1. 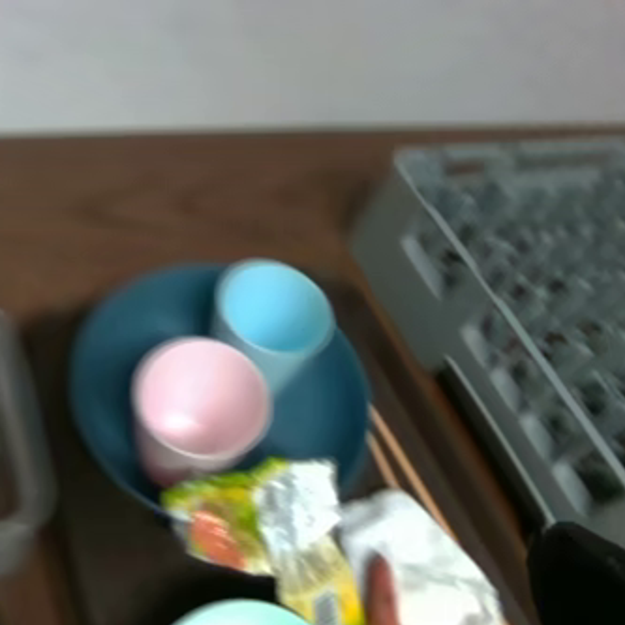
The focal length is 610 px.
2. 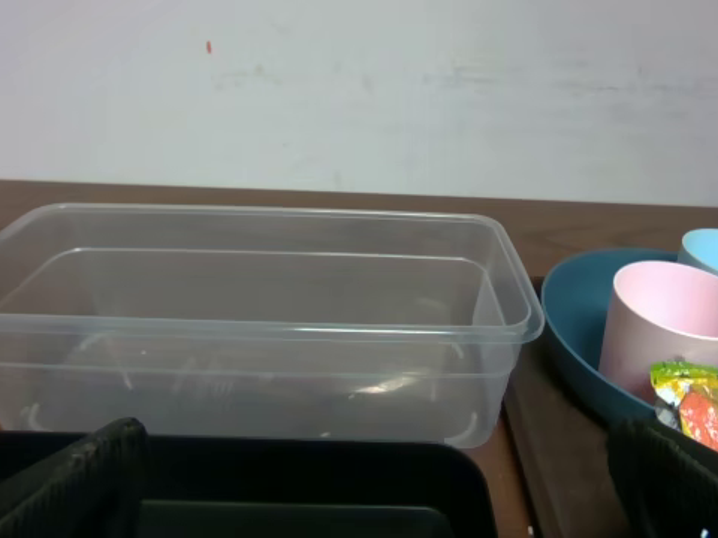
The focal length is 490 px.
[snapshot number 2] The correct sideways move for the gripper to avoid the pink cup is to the left.
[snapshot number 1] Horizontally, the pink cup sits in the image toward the left.
